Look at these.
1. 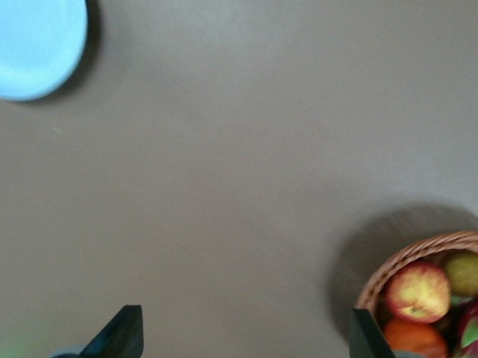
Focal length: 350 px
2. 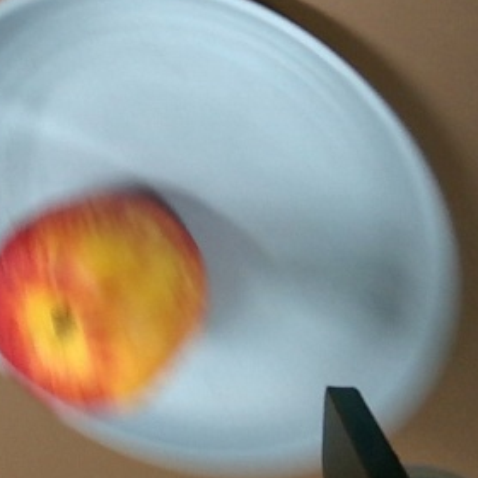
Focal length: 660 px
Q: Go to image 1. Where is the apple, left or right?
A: Right.
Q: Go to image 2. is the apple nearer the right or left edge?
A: Left.
